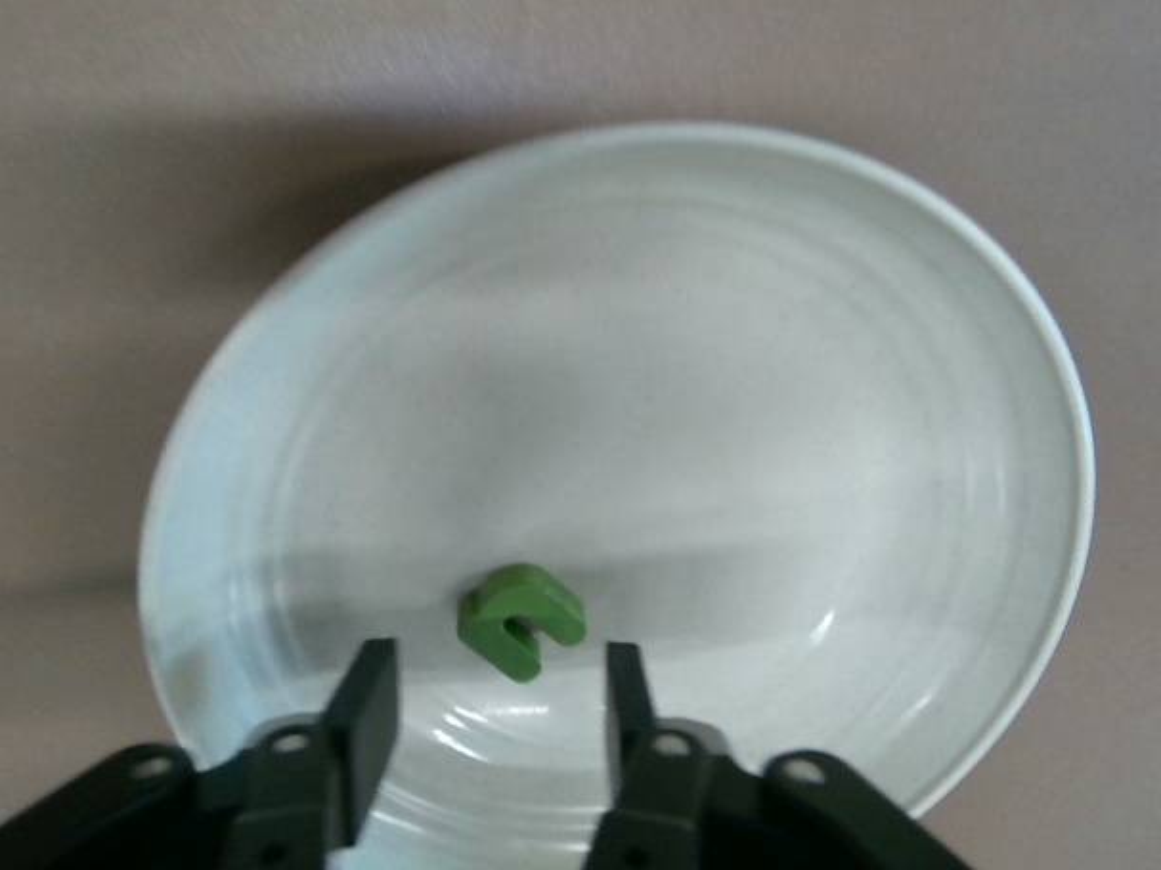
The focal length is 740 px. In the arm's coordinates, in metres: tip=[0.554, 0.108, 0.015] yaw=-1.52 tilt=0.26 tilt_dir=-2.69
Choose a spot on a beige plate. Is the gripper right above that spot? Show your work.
Beige plate: at (932, 431)
Where the gripper would land: (503, 659)
Gap right in the image ~ 0.100 m
Gap up in the image ~ 0.050 m
Image right, in the arm's axes = (cos(yaw), sin(yaw)) = (cos(-1.52), sin(-1.52)) = (0.051, -0.999)
Image up, in the arm's axes = (-sin(yaw), cos(yaw)) = (0.999, 0.051)
Move = gap right * image right + gap up * image up = 0.100 * (0.051, -0.999) + 0.050 * (0.999, 0.051) = (0.055, -0.097) m
Target = tip + move = (0.554, 0.108) + (0.055, -0.097) = (0.609, 0.011) m
Distance to move = sqrt(0.055**2 + (-0.097)**2) = 0.112 m
Lined up (within 0.02 m)? 0.112 >= 0.02, so no
